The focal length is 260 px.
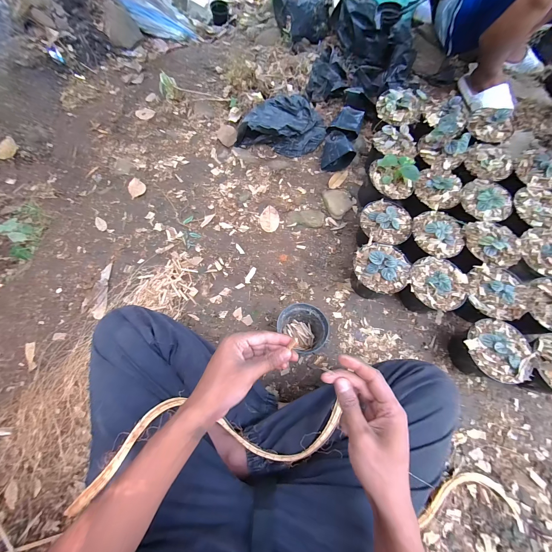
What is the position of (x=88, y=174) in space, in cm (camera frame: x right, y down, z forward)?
(-74.2, -40.1, 101.2)

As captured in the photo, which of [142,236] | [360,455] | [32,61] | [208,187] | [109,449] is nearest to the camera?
[360,455]

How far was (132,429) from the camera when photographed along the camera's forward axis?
0.417 meters

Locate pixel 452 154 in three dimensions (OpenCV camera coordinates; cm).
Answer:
(56.2, -38.5, 81.1)

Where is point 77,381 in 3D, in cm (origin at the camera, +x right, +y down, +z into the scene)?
(-48.7, 26.0, 62.8)

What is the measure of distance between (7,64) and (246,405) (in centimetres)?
181.4

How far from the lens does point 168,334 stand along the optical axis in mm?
505

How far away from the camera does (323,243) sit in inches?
33.01

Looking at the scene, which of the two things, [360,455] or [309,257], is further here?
[309,257]

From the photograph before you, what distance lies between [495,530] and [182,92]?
1.680m

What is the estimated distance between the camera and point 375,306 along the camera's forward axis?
2.440 feet

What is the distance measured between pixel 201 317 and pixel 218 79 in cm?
112.8

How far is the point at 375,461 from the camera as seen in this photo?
26.8 centimetres

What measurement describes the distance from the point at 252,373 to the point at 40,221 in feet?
3.619

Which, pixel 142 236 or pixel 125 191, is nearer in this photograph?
pixel 142 236

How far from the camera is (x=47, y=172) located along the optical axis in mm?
1027

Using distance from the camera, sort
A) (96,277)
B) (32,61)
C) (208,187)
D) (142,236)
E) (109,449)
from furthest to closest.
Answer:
1. (32,61)
2. (208,187)
3. (142,236)
4. (96,277)
5. (109,449)

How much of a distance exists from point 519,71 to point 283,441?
1.701 metres

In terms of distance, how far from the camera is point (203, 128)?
1012 mm

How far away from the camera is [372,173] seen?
763 millimetres

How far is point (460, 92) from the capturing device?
1.037 metres

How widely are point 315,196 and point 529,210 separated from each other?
2.053ft

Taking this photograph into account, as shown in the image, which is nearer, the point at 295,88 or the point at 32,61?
the point at 295,88
